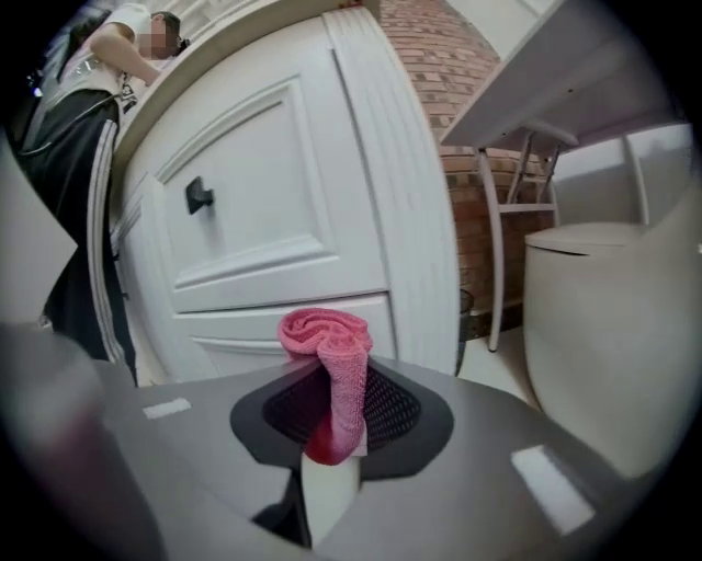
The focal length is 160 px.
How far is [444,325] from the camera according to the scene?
4.79 inches

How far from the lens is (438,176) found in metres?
0.10

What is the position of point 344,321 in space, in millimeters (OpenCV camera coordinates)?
(-4, 28, 105)

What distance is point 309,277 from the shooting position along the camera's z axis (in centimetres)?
12.6

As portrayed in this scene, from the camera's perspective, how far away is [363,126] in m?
0.09

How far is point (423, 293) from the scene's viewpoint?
118mm

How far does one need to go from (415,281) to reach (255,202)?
5.64 inches

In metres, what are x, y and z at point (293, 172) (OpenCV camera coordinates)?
(-0.044, -0.080, 0.110)

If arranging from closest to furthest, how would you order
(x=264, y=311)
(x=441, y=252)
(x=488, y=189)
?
(x=441, y=252), (x=264, y=311), (x=488, y=189)

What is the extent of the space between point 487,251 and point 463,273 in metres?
0.14

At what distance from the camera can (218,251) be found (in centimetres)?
13.6

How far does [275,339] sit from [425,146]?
0.20 metres

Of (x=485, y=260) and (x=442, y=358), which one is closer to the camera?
(x=442, y=358)

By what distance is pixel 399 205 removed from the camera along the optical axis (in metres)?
0.10

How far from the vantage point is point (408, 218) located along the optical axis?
10.7 centimetres

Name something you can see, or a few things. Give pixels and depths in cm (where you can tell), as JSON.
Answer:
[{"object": "toilet", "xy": [614, 329]}, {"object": "cloth", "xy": [329, 351], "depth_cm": 8.7}]

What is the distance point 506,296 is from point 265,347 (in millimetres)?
853

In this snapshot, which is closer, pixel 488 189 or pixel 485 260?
pixel 488 189
